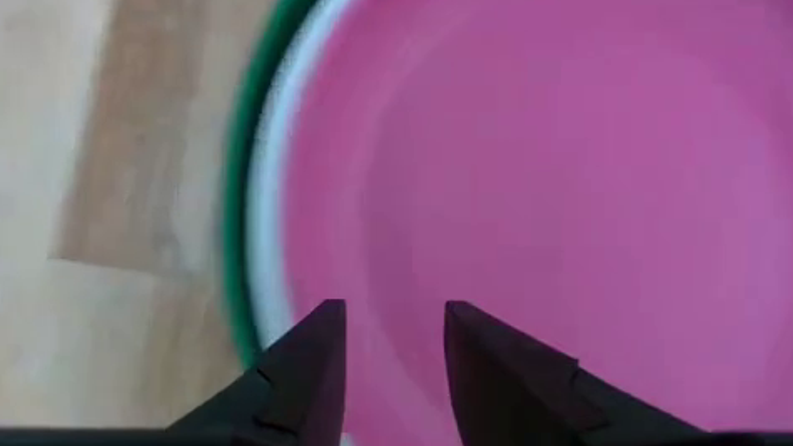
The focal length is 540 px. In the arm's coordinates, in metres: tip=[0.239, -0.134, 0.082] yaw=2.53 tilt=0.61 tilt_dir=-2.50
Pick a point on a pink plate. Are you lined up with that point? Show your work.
Pink plate: at (580, 144)
Spot straight below the gripper: (342, 334)
Error right in the image ≈ 0.077 m
Error up in the image ≈ 0.060 m
Image right, in the arm's axes = (cos(yaw), sin(yaw)) = (cos(2.53), sin(2.53)) = (-0.819, 0.574)
Image up, in the arm's axes = (-sin(yaw), cos(yaw)) = (-0.574, -0.819)
Move = error right × image right + error up × image up = 0.077 × (-0.819, 0.574) + 0.060 × (-0.574, -0.819) = (-0.098, -0.005) m
New position = tip + move = (0.239, -0.134) + (-0.098, -0.005) = (0.141, -0.139) m
Length of the move = √((-0.098)² + (-0.005)²) = 0.098 m
Lined up (within 0.02 m)? 0.098 ≥ 0.02, so no
